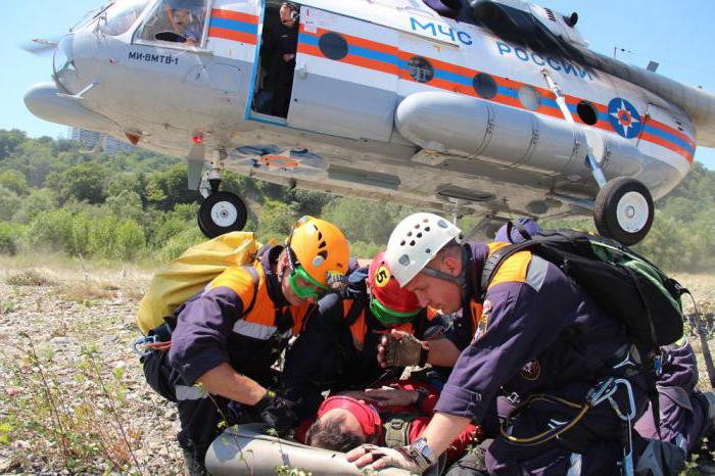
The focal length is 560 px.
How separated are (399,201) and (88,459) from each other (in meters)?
7.35

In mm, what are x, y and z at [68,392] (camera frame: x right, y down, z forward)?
(-2091, 1121, 4051)

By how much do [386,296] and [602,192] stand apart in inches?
198

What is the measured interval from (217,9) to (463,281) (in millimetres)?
5427

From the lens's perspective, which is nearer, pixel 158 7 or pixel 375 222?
pixel 158 7

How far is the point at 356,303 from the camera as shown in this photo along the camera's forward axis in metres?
3.71

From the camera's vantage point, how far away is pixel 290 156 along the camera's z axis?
7.74 metres

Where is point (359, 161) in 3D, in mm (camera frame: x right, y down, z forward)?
(21, -1067, 7836)

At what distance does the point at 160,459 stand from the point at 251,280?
126 cm

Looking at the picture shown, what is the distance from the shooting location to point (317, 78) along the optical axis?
6902 mm

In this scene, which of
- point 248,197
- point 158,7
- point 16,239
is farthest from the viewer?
point 248,197

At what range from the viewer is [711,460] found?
359 cm

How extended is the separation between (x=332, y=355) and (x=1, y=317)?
4655 mm

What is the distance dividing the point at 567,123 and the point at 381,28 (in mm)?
2891

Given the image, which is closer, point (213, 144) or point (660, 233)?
point (213, 144)

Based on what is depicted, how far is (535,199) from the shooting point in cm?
904

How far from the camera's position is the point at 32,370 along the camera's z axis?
3.89 metres

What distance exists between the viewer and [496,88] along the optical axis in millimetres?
7898

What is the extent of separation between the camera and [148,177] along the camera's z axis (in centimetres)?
4697

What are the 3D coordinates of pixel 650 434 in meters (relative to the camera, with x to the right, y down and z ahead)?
(1.71, 1.15, 3.27)

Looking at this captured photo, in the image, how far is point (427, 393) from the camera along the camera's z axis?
356 centimetres

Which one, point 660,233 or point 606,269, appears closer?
point 606,269

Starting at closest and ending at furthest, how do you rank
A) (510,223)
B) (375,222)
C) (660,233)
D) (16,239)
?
(510,223) → (16,239) → (660,233) → (375,222)
